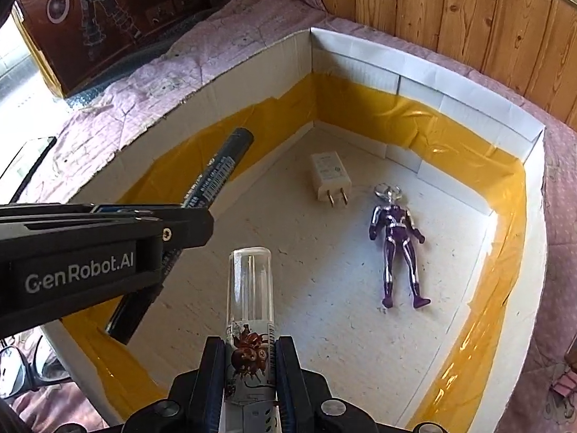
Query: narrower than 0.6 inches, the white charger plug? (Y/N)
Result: N.
